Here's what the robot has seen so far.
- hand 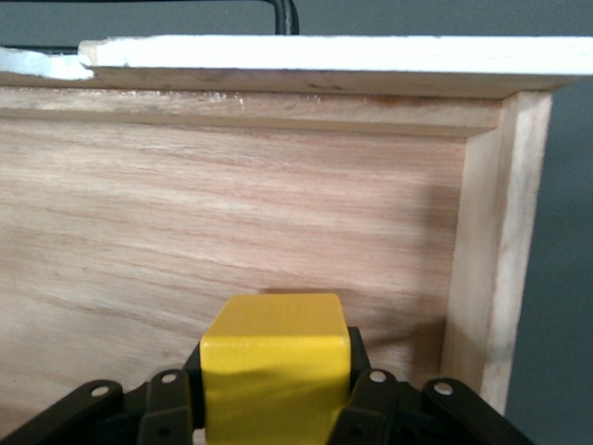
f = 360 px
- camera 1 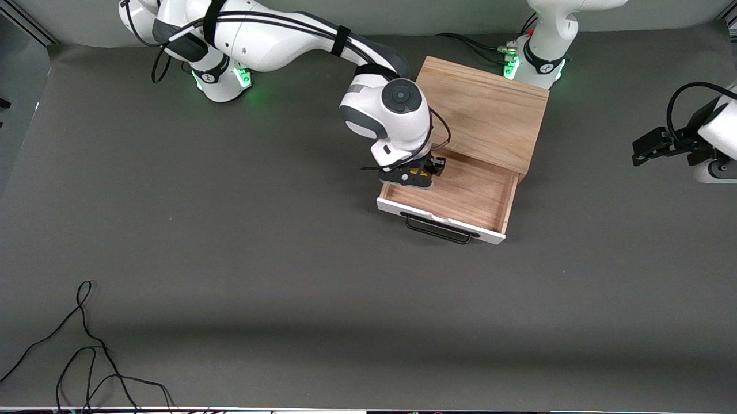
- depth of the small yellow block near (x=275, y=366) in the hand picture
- Roughly 11 cm
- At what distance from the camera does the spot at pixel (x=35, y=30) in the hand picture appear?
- Roughly 27 cm
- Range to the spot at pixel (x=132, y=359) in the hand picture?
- Roughly 21 cm
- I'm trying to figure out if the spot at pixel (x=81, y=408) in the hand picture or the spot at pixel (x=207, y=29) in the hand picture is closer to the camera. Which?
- The spot at pixel (x=81, y=408) in the hand picture
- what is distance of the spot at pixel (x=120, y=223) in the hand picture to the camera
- Roughly 20 cm
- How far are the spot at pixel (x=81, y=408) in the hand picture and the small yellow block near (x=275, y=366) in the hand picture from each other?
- Roughly 6 cm
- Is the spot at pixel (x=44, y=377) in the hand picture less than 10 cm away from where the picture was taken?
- No
